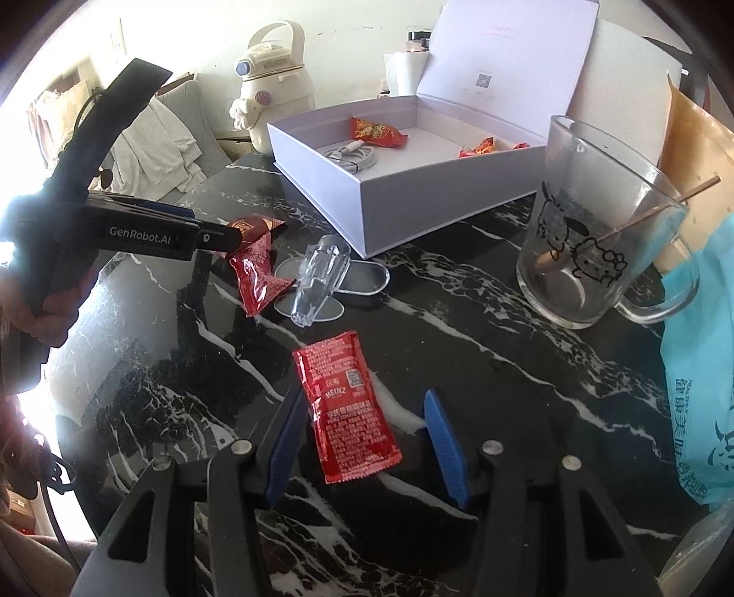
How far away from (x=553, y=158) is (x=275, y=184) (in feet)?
0.857

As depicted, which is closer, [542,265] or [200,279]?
[542,265]

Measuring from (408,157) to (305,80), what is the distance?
0.540 feet

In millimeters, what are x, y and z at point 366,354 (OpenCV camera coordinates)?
(0, 19, 148)

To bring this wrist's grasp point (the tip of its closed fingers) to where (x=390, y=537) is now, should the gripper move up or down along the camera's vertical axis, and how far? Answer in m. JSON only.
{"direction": "down", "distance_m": 0.058}

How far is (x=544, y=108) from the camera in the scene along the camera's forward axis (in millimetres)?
181

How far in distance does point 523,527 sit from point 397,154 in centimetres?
33.7

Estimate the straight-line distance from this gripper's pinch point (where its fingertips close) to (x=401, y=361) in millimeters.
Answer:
27

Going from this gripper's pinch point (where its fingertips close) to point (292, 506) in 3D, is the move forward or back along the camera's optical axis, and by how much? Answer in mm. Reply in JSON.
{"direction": "back", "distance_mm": 25}

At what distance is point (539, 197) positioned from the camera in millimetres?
120

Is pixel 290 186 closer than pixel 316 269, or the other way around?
pixel 316 269

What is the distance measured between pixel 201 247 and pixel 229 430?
11.0cm

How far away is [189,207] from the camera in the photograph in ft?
0.874

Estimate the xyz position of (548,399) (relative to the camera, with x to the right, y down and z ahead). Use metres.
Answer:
(0.098, 0.044, 0.123)

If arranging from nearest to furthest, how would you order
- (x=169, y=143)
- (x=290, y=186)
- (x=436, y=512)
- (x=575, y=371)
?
1. (x=436, y=512)
2. (x=575, y=371)
3. (x=290, y=186)
4. (x=169, y=143)

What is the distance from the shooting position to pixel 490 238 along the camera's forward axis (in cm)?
19.7

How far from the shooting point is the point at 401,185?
6.11 inches

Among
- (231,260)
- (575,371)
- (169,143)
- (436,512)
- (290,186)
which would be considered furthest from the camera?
(169,143)

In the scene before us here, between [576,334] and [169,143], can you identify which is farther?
[169,143]

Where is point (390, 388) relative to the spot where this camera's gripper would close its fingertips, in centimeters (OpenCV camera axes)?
(1.1, -0.2, 0.7)

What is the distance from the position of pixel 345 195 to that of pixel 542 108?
23.6 cm

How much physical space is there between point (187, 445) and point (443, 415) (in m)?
0.132

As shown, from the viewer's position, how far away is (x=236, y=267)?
18.2 cm

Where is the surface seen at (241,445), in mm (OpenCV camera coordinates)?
(-38, 39, 75)

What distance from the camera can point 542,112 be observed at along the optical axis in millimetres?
186

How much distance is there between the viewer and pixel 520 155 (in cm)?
18.4

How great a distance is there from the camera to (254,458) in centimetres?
7.3
